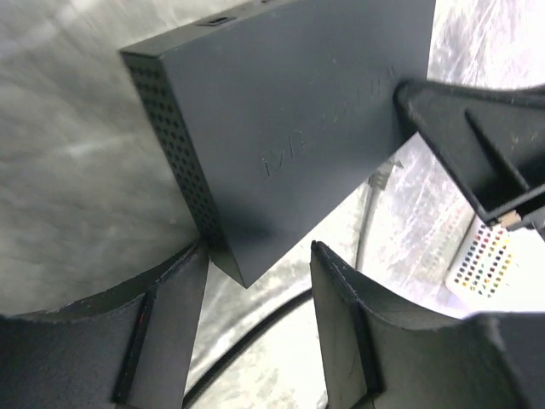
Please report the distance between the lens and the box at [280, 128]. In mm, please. 124 millimetres
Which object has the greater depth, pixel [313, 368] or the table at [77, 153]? pixel [313, 368]
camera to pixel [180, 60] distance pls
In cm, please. 8.9 centimetres
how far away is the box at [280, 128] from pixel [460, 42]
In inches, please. 9.6 inches
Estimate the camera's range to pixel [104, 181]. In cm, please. 11.1 centimetres
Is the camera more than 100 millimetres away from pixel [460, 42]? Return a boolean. true
